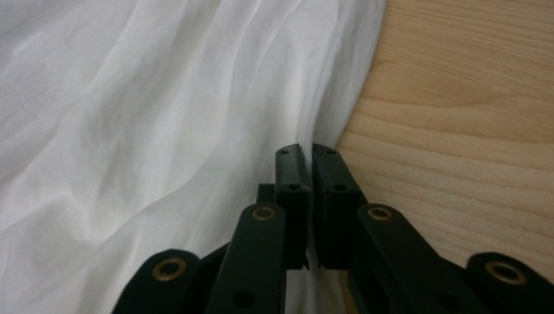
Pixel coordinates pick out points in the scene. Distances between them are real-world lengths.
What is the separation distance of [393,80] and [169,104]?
121 millimetres

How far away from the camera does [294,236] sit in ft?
0.26

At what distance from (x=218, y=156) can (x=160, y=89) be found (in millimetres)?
64

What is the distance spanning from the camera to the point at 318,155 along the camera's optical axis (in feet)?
0.31

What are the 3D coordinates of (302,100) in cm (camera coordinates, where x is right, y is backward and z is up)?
(1.2, -12.7, 2.5)

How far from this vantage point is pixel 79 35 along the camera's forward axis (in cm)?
19.2

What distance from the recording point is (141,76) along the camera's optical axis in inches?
6.57

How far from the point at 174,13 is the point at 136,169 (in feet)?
0.34

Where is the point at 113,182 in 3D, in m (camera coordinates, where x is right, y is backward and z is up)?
(-0.083, -0.144, -0.013)

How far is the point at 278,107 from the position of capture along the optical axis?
0.13m

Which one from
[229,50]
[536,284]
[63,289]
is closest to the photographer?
[536,284]

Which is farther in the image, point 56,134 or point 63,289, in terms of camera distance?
point 56,134

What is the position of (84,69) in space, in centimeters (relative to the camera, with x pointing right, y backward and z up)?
(-12.3, -18.0, 5.5)

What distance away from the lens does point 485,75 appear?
134 millimetres

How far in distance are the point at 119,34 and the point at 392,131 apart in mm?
180

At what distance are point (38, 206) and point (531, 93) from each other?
0.790ft

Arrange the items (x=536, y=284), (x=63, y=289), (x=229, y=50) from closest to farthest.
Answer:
(x=536, y=284), (x=63, y=289), (x=229, y=50)

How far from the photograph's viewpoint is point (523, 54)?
0.14 meters

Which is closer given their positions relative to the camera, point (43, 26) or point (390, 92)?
point (390, 92)

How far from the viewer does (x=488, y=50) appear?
140mm

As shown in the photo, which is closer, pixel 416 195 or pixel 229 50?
pixel 416 195

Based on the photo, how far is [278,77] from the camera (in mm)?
140

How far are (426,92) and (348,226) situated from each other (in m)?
0.09
